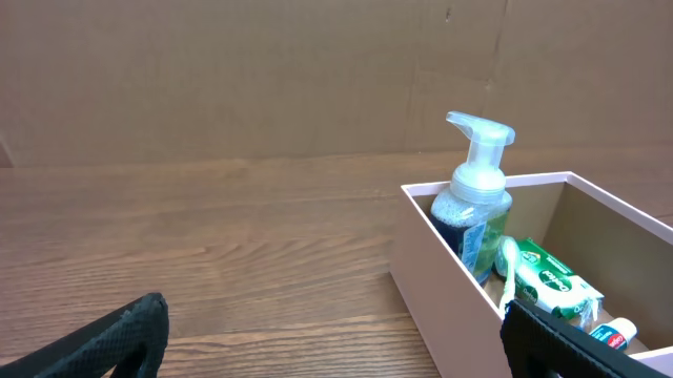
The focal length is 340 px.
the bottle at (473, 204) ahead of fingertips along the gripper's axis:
6.8 inches
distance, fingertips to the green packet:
11.5 inches
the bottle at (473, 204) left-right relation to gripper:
Right
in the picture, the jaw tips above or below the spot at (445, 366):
Above
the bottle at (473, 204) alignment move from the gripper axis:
4.3 inches to the right / 2.4 inches down
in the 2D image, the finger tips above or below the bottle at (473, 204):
Below
